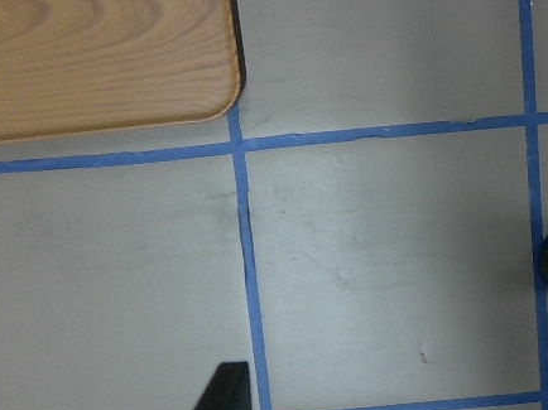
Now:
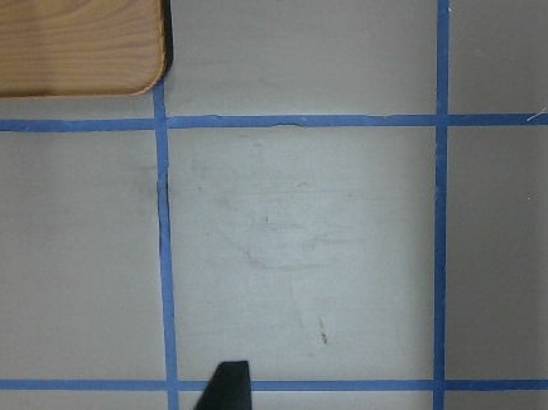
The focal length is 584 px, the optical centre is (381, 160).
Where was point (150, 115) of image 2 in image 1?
[226, 139]
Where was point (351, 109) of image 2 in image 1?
[436, 115]
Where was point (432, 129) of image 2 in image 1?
[521, 129]
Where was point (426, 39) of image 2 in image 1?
[509, 36]
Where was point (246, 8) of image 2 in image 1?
[319, 19]
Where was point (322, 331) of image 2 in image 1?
[420, 350]
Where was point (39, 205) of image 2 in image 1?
[115, 242]
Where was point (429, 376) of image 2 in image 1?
[536, 387]
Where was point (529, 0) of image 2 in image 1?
out of view
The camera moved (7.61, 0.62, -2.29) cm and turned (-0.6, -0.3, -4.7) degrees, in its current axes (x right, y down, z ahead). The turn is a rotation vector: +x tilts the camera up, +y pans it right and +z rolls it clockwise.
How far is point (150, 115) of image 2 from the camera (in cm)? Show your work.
In image 1: (226, 139)
Lens distortion: small
With the camera's turn undone = (226, 139) rotated by (0.6, 0.3, 4.7) degrees = (232, 120)
Shift in x = 232 - 150 = 82 px
Pixels from centre = 232 - 381 = -149 px
Depth = (focal length · move right - pixels from centre · move ahead) / shift = (584 · 7.61 - (-149) · (-2.29)) / 82 = (4444.24 - 341.21) / 82 = 4103.03 / 82 = 50.0 cm
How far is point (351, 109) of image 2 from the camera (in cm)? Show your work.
In image 1: (436, 115)
Lens distortion: small
With the camera's turn undone = (436, 115) rotated by (0.6, 0.3, 4.7) degrees = (443, 114)
Shift in x = 443 - 351 = 92 px
Pixels from centre = 443 - 381 = 62 px
Depth = (focal length · move right - pixels from centre · move ahead) / shift = (584 · 7.61 - 62 · (-2.29)) / 92 = (4444.24 - (-141.98)) / 92 = 4586.22 / 92 = 49.9 cm
